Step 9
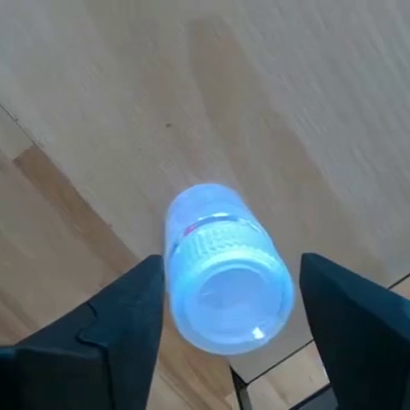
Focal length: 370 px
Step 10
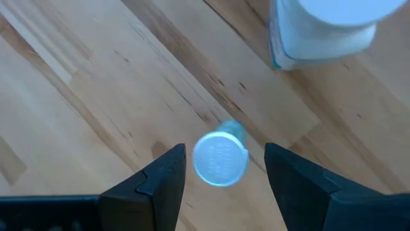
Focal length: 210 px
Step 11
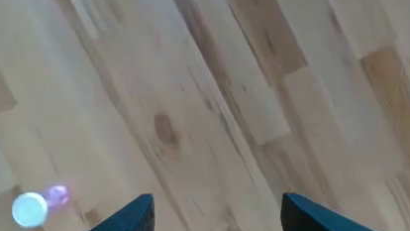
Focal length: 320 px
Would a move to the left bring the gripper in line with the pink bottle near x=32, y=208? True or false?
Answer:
True.
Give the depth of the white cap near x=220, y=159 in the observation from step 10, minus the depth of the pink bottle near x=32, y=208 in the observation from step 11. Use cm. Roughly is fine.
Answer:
-15
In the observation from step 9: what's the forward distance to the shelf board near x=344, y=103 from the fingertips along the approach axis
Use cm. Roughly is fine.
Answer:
5
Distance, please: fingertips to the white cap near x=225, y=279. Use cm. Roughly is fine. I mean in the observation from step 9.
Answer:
2
